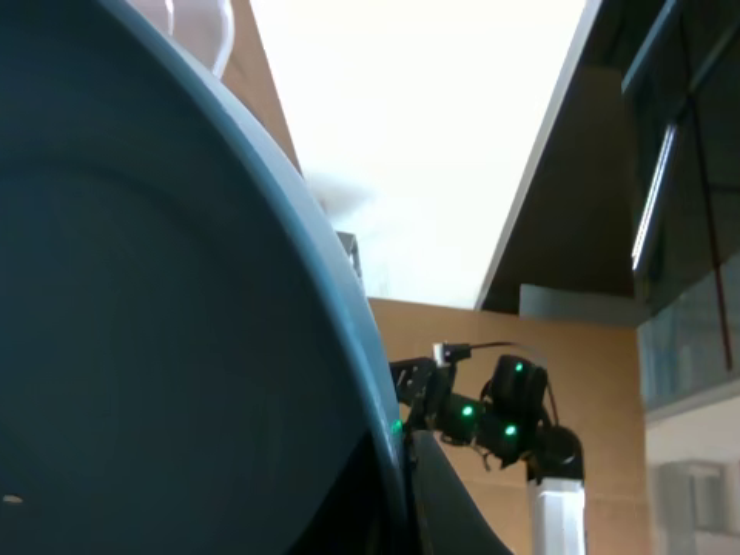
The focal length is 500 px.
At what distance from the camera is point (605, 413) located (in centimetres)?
124.1

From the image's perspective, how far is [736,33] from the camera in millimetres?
2196

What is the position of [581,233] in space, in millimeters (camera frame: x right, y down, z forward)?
(944, -196, 2186)

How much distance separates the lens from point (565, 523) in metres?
0.58

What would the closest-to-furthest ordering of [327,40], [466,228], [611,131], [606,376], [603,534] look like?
[327,40] < [466,228] < [603,534] < [606,376] < [611,131]

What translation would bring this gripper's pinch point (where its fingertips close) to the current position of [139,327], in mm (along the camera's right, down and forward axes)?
(-64, -21, 40)

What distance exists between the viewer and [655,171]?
8.475 feet

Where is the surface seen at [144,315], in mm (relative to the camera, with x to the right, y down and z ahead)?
(-59, 10, 134)

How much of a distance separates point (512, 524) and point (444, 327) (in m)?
0.48

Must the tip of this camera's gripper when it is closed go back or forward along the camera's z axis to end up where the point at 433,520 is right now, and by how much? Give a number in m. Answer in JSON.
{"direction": "back", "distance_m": 0.034}

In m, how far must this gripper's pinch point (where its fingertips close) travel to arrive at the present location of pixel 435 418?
0.58

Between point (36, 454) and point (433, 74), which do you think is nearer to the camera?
point (36, 454)

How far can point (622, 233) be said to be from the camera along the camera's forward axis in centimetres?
218.1

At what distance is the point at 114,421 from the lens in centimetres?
14.3

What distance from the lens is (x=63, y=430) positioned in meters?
0.15

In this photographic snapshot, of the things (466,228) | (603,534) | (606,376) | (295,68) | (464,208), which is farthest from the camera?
(606,376)

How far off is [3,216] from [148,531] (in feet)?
0.32

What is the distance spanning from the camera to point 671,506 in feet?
7.38

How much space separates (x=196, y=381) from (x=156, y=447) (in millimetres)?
26

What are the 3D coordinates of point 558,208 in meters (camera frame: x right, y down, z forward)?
(0.850, -0.309, 2.213)

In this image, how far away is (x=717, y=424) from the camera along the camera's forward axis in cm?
207.7

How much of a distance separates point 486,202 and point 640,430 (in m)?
0.81

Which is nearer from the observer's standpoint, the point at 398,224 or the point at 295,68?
the point at 295,68

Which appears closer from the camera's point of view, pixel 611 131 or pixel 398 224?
pixel 398 224

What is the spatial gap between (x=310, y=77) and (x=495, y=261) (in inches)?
22.30

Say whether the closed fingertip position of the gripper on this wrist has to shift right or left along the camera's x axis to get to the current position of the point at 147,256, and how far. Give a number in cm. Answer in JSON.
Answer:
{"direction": "left", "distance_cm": 5.9}

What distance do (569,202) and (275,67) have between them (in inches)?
74.10
